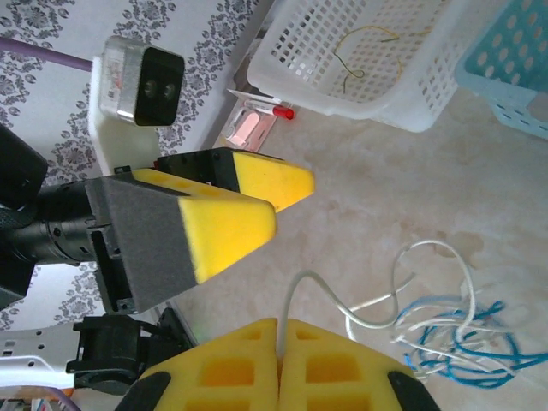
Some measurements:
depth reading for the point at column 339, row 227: 37.7cm
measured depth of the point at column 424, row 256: 29.7cm
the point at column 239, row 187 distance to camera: 24.6cm
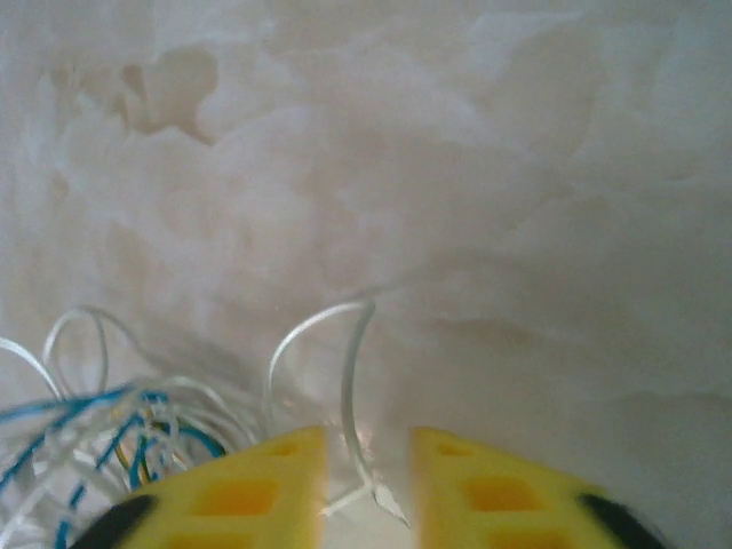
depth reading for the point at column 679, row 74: 8.1cm
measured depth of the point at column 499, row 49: 9.4cm
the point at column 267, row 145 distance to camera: 11.9cm
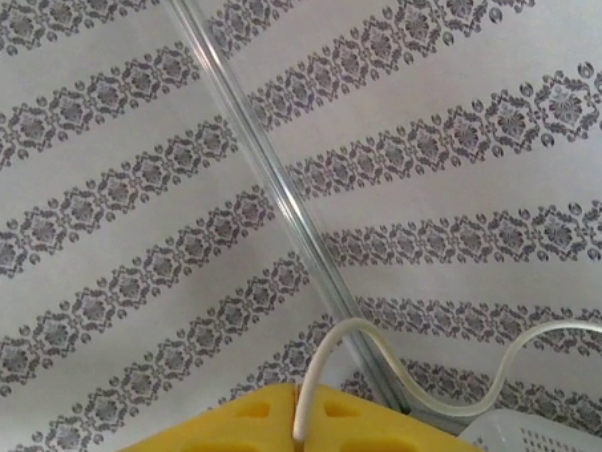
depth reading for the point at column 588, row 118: 48.9cm
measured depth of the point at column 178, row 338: 82.3cm
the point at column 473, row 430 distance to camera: 70.3cm
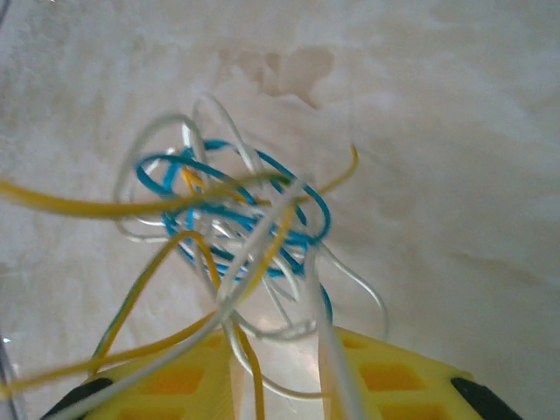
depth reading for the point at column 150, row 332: 18.1cm
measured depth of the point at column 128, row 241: 20.7cm
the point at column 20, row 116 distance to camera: 35.1cm
